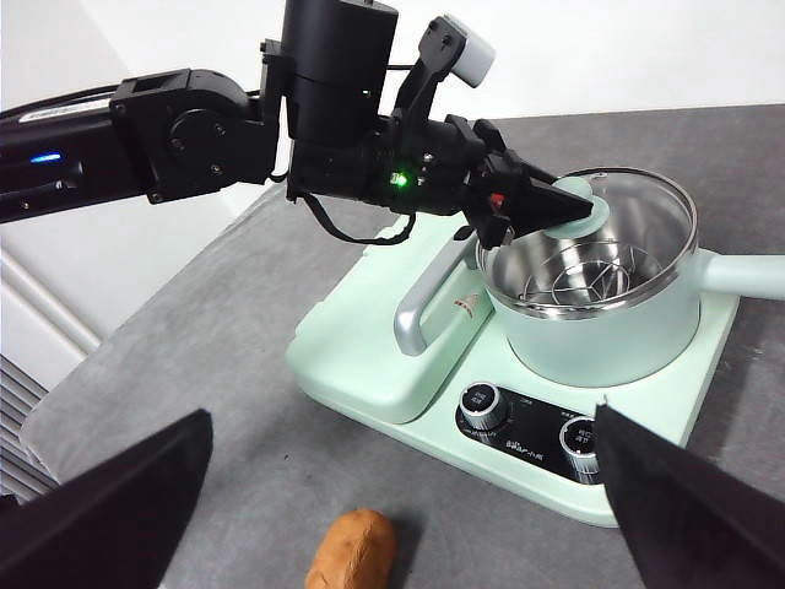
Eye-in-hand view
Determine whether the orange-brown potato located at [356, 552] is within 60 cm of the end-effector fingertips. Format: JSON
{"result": true}
